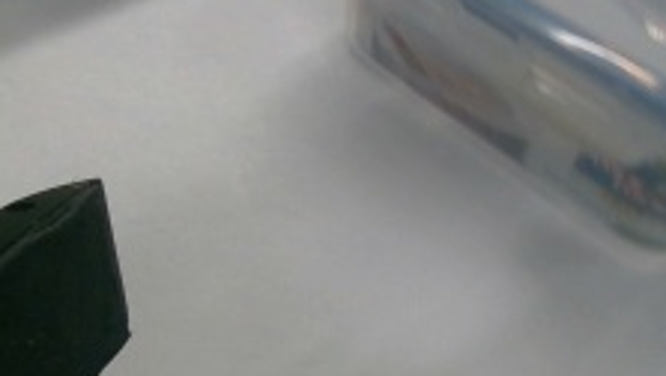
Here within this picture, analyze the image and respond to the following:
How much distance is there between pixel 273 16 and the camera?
204 mm

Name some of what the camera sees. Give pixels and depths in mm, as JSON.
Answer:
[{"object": "container", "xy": [631, 49], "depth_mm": 126}]

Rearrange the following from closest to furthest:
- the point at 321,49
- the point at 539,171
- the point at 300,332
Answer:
1. the point at 300,332
2. the point at 539,171
3. the point at 321,49

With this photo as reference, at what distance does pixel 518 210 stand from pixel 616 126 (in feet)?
0.121

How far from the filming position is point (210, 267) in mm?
150

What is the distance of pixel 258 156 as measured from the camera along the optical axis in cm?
17.0

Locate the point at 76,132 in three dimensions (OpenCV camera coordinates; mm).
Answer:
(-66, -14, 175)

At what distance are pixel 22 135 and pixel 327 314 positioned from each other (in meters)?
0.094

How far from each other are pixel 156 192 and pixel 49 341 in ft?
0.284

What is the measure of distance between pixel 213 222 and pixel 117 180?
0.028 meters

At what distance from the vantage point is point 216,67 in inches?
7.50

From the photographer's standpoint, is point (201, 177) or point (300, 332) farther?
point (201, 177)

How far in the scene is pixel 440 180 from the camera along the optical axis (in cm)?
16.5

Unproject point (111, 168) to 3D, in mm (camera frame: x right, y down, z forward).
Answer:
(-55, -5, 168)

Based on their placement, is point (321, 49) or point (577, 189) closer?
point (577, 189)

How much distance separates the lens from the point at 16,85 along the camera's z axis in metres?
0.185

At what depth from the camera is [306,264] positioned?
0.151 meters

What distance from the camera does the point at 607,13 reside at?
0.431ft
